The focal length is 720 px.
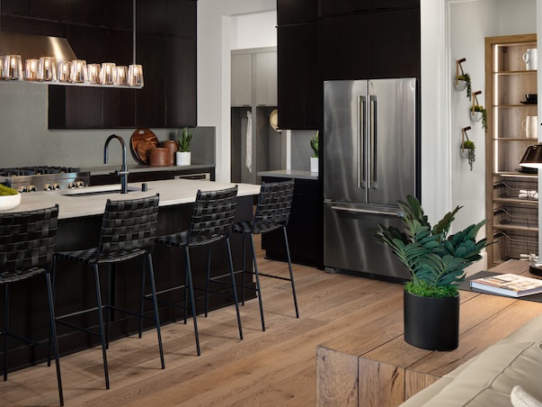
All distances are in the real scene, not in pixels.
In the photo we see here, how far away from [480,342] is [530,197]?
525 centimetres

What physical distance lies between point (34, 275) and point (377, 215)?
3397 mm

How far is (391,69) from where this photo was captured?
622cm

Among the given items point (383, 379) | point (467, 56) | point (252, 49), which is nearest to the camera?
point (383, 379)

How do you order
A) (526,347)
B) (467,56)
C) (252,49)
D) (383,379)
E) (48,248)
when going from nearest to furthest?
(526,347) < (383,379) < (48,248) < (467,56) < (252,49)

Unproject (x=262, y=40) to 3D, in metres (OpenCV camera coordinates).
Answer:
(-0.13, -2.23, 9.92)

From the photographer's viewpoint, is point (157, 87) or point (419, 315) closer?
point (419, 315)

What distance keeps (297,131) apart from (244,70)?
9.38 ft

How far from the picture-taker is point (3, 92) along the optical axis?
256 inches

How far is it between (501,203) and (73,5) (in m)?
4.58

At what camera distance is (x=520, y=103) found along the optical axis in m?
7.21

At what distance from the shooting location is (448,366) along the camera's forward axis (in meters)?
2.09

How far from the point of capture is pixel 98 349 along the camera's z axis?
4345 mm

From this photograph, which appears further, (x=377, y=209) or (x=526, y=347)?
(x=377, y=209)

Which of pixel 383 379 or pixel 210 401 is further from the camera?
pixel 210 401

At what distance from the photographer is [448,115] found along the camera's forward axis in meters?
6.05

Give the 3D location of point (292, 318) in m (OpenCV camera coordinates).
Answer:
(0.14, 0.80, 5.12)

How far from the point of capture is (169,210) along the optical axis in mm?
4876

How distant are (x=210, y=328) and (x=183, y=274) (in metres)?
0.46

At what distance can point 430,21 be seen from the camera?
601 centimetres

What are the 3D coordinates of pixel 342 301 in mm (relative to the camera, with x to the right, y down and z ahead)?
(536, 749, 5661)

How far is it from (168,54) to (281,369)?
187 inches

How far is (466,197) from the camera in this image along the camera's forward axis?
22.0 feet
